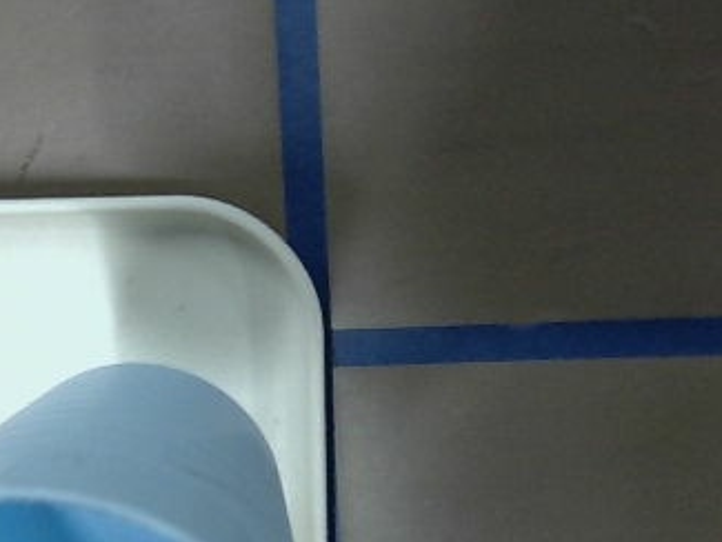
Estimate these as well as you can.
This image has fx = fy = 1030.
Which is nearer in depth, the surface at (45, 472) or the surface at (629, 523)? That's the surface at (45, 472).
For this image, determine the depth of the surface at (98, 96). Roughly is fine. Somewhere near 246 millimetres.
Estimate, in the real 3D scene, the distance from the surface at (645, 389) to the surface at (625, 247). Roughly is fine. About 37 millimetres, straight-line.
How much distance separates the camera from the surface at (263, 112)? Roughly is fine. Roughly 248 millimetres.
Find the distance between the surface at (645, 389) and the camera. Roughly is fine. Somewhere near 267 millimetres.
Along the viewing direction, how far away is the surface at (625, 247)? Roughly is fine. It's about 257 millimetres away.
